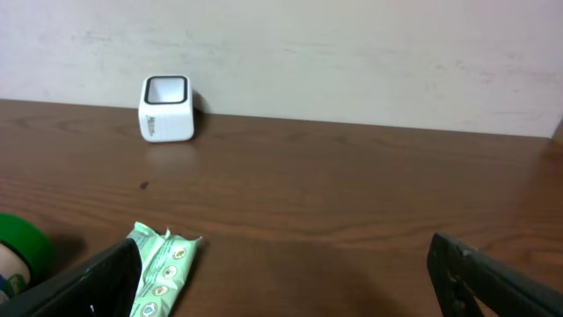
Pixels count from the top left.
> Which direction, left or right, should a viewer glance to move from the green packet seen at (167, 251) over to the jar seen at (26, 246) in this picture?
Left
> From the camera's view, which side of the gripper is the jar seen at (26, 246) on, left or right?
Left
